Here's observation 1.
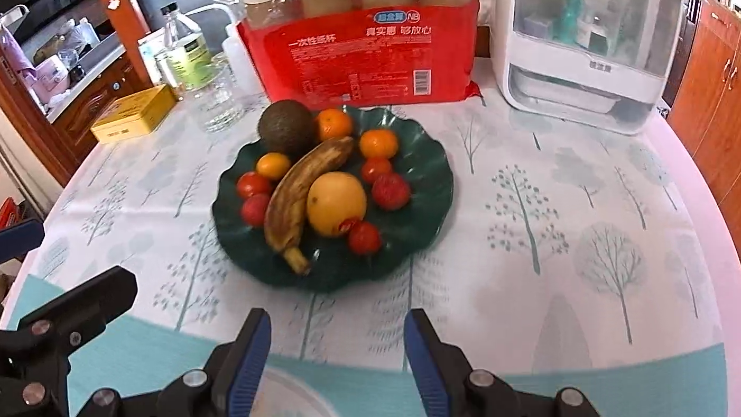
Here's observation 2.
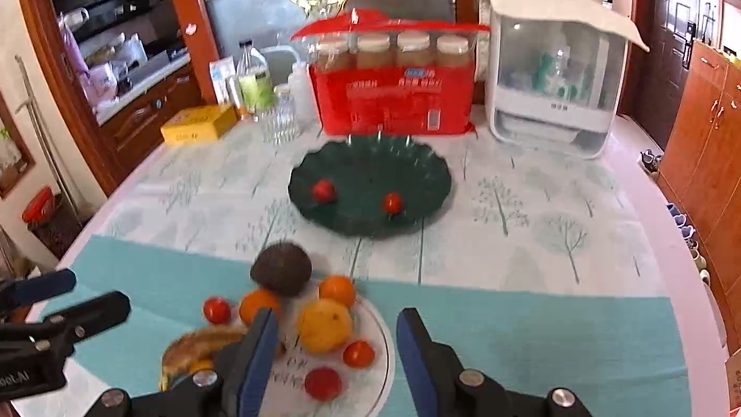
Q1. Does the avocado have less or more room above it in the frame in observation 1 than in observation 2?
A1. less

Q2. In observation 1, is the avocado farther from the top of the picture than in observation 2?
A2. no

